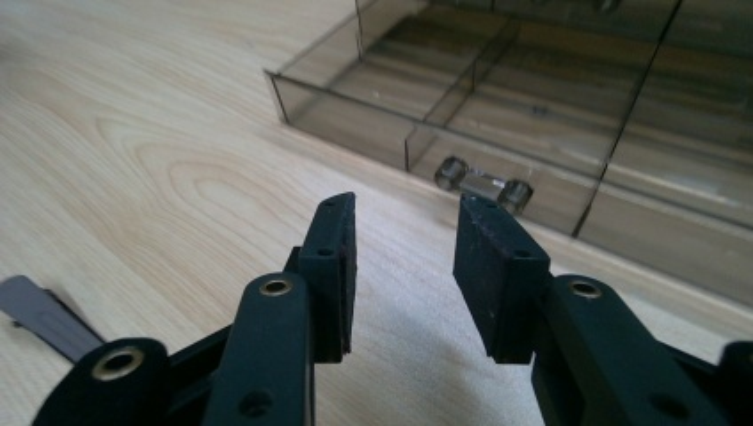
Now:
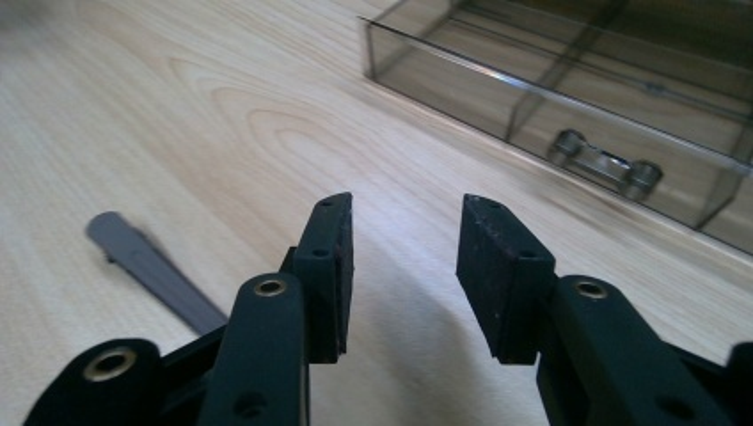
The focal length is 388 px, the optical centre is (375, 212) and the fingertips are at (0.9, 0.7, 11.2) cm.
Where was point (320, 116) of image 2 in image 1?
[237, 162]
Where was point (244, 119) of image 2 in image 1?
[164, 172]
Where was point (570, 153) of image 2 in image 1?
[453, 179]
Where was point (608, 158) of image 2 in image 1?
[487, 180]
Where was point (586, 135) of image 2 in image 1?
[468, 161]
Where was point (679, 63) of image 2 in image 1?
[561, 86]
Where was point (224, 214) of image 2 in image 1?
[139, 266]
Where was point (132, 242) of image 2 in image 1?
[41, 303]
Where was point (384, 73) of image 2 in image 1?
[299, 118]
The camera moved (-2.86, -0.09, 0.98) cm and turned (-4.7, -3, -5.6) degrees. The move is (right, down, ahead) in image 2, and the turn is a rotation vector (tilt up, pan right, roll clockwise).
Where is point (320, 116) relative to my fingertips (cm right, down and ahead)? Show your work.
Match in image 1: (237, 162)
Lens distortion: small
With the camera's turn undone = (237, 162) rotated by (4.7, 3, 5.6) degrees = (265, 118)
Parallax in x = 265 - 320 = -55 px
Pixels from centre = 265 - 375 = -110 px
Depth = (focal length * move right - pixels from centre * move ahead) / parallax = (388 * (-2.86) - (-110) * 0.98) / (-55) = (-1109.68 - (-107.8)) / (-55) = -1001.88 / (-55) = 18.2 cm
Right of the camera = (x - centre x) * depth / focal length = (320 - 375) * 18.2 / 388 = -2.6 cm
Down from the camera = (y - centre y) * depth / focal length = (116 - 212) * 18.2 / 388 = -4.5 cm
From the fingertips = (right, down, depth) - fingertips = (-2.6, -4.5, 18.2) - (0.9, 0.7, 11.2) = (-3.5, -5.2, 7.0) cm
Would the fingertips close on that exact spot? no
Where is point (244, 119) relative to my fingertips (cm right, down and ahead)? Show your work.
Match in image 1: (164, 172)
Lens distortion: small
With the camera's turn undone = (164, 172) rotated by (4.7, 3, 5.6) degrees = (193, 122)
Parallax in x = 193 - 244 = -51 px
Pixels from centre = 193 - 375 = -182 px
Depth = (focal length * move right - pixels from centre * move ahead) / parallax = (388 * (-2.86) - (-182) * 0.98) / (-51) = (-1109.68 - (-178.36)) / (-51) = -931.32 / (-51) = 18.3 cm
Right of the camera = (x - centre x) * depth / focal length = (244 - 375) * 18.3 / 388 = -6.2 cm
Down from the camera = (y - centre y) * depth / focal length = (119 - 212) * 18.3 / 388 = -4.4 cm
From the fingertips = (right, down, depth) - fingertips = (-6.2, -4.4, 18.3) - (0.9, 0.7, 11.2) = (-7.1, -5.1, 7.1) cm
Would the fingertips close on that exact spot? no
